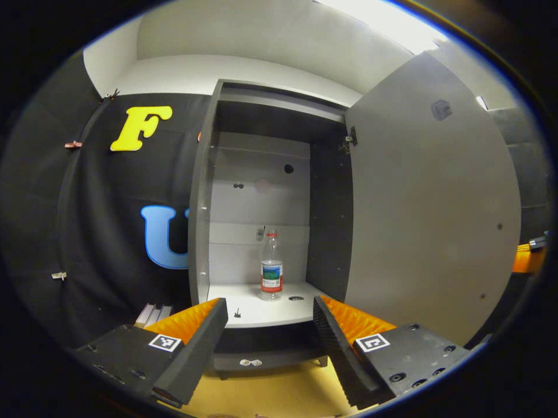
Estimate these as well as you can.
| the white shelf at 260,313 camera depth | 374 mm |
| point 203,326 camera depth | 91 mm |
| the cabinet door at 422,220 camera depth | 239 mm |
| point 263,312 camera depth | 380 mm |
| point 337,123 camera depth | 470 mm |
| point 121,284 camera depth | 557 mm |
